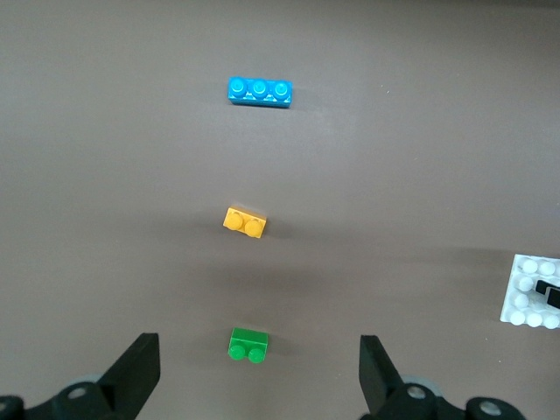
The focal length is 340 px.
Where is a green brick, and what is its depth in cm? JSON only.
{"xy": [248, 343], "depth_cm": 56.8}
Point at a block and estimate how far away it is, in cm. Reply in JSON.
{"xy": [259, 92], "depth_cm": 49.9}
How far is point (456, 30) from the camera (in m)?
0.537
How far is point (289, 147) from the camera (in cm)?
55.8
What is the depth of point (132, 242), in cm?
57.4
